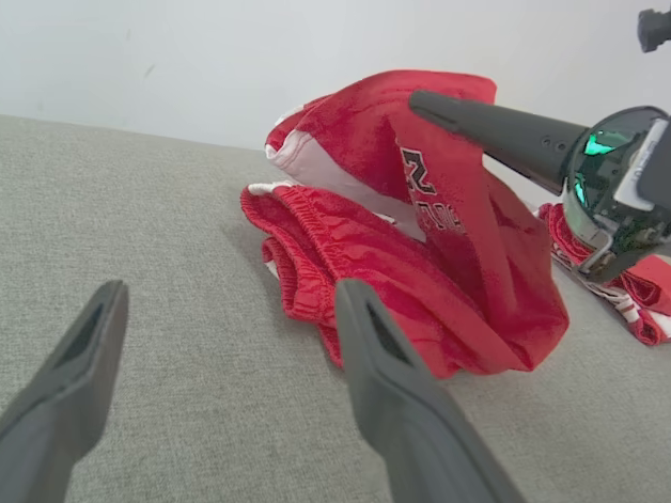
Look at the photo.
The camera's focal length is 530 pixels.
need distance pixel (271, 429) to pixel (264, 282)
I need it in millimetres. Return JSON.
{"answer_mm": 98}
Can you tell if pixel (271, 429) is more than 600 millimetres away from the camera? Return JSON.
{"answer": false}
Let me know the depth of pixel (32, 312). I need it in millimetres. Return JSON.
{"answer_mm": 209}
Looking at this photo, what's the depth of pixel (264, 282), in millimetres? Return JSON.
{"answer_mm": 303}
Along the viewing direction, how far away is pixel (243, 493), in millimetres? Return JSON.
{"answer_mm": 199}
When you look at this picture and think about how far things are from the camera, which would you say is nearer, pixel (18, 211) or pixel (318, 54)? Return JSON.
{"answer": "pixel (18, 211)"}
In the actual world, pixel (243, 493) is how far from pixel (32, 312), in millimetres? Return JSON.
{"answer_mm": 118}
What depth does the camera see pixel (308, 6) at, in millimetres? Return JSON.
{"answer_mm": 652}
